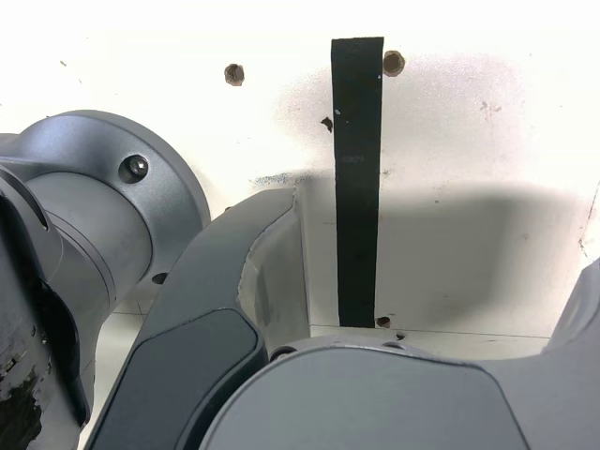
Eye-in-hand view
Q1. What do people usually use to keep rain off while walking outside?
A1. An umbrella

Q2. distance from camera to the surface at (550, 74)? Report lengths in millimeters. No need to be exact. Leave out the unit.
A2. 137

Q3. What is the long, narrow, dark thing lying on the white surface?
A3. A strip that looks like black tape

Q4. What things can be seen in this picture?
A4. Grey gripper parts, a round grey metal flange, a dark strip, and a white surface with small holes.

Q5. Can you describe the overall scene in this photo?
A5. Grey robot gripper parts are seen close up over a worn white surface. A straight dark strip lies on the surface, and there are a few small holes and marks around it. A rounded grey metal part with screw holes is on the left.

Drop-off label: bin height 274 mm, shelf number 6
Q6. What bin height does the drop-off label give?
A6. 274 mm

